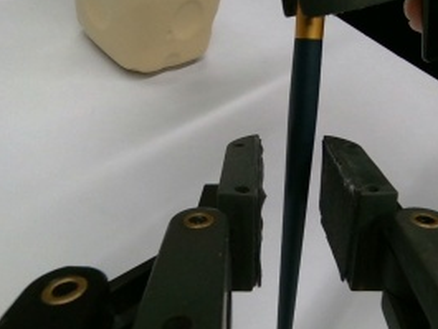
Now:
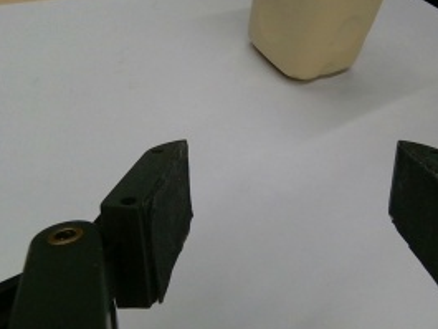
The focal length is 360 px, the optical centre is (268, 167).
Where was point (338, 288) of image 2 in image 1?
hidden
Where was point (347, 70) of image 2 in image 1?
[197, 60]
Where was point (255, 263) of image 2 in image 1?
hidden
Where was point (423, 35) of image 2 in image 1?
[285, 20]
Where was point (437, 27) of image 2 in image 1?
hidden
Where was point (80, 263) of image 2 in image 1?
on the gripper
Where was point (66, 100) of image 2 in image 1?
out of view
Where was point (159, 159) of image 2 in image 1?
on the gripper
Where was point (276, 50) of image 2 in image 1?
[110, 39]
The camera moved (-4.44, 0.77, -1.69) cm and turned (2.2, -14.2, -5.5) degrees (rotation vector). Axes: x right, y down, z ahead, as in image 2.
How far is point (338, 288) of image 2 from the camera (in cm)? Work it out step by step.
In image 1: hidden, so can't triangulate
Depth ≈ 18.6 cm
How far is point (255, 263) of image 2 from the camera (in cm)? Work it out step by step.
In image 1: hidden, so can't triangulate
Depth ≈ 18.7 cm
